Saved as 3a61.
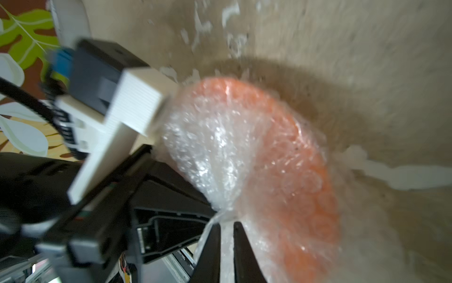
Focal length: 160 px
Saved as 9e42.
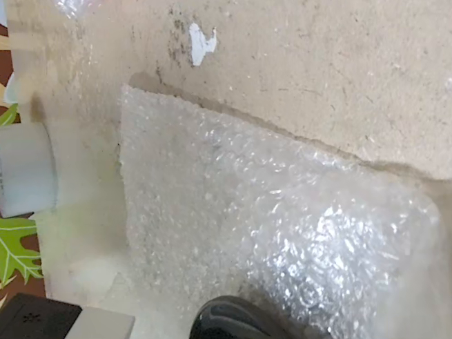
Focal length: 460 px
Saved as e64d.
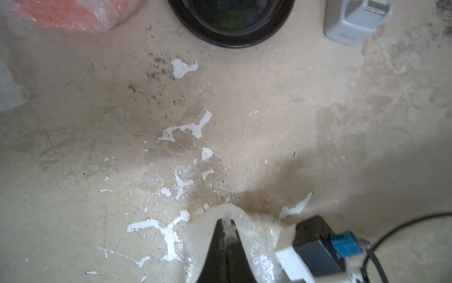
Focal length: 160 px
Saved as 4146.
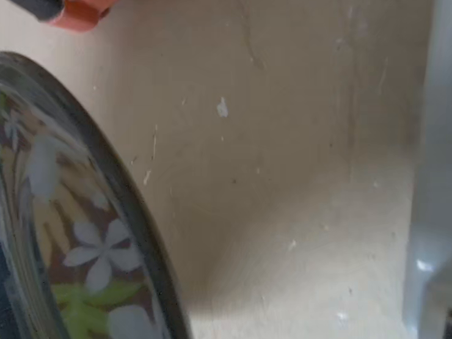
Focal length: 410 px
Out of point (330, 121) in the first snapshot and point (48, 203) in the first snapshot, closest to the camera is point (330, 121) in the first snapshot.
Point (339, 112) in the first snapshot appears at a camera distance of 0.081 m.
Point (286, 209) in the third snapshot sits 0.203 m from the camera.
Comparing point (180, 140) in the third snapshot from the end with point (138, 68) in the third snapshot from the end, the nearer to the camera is point (180, 140) in the third snapshot from the end.
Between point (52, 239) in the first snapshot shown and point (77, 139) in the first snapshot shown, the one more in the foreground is point (52, 239) in the first snapshot shown.
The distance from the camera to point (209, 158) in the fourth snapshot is 0.195 m.
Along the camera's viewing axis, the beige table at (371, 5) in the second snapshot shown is 0.144 m out.
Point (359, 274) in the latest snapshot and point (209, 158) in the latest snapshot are 0.080 m apart.
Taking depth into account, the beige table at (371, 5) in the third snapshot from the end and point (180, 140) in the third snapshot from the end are 0.155 m apart.
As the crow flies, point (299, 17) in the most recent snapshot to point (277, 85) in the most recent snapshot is 0.027 m.
